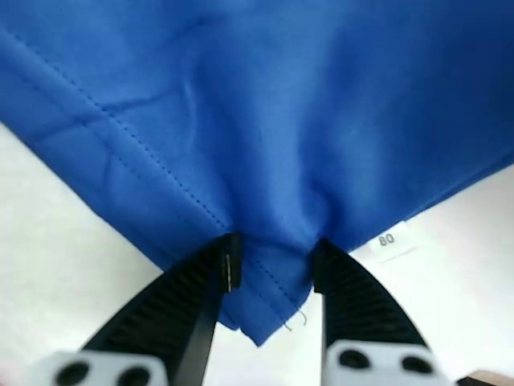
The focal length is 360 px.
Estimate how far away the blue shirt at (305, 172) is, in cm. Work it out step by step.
Actual size ≈ 13.8 cm
Endpoints: (55, 172), (492, 172)
Size in pixels = 492 − 55 = 437 px
Depth = focal length × actual size ÷ size in pixels = 360 × 13.8 ÷ 437 = 11.4 cm
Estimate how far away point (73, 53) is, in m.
0.105
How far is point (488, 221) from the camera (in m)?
0.124
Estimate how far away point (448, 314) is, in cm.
14.1
